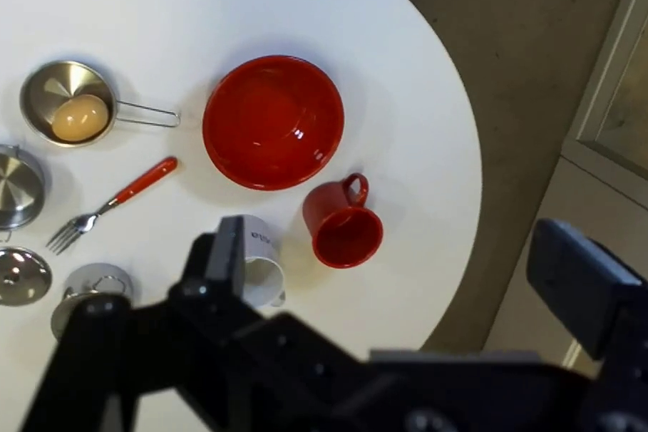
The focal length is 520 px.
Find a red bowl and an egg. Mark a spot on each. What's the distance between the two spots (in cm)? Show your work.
Red bowl: at (271, 123), depth: about 63.9 cm
Egg: at (81, 118), depth: about 56.2 cm
Difference across the image: about 20.2 cm
Depth difference = 63.9 - 56.2 = 7.7 cm
Distance = sqrt(difference across the image^2 + depth difference^2) = sqrt(20.2^2 + 7.7^2) = 21.6 cm
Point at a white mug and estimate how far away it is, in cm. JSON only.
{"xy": [261, 256], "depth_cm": 62.7}
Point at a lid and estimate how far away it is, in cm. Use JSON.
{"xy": [11, 276], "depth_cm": 66.8}
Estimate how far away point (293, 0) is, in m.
0.587
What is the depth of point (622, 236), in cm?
113.4
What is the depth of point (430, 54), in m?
0.645
